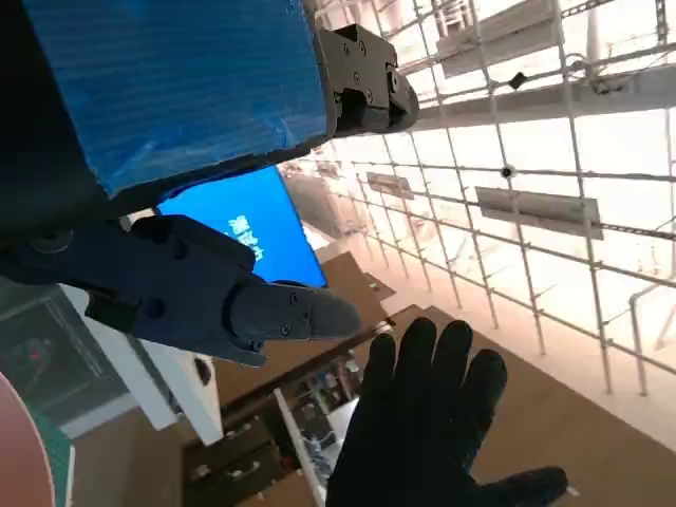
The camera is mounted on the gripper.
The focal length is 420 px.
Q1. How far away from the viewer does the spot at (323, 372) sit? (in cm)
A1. Around 339.4 centimeters

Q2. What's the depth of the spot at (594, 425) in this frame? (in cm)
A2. Around 233.4 centimeters

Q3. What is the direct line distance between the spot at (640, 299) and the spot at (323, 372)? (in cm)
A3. Around 229.7 centimeters

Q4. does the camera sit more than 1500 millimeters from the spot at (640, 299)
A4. Yes

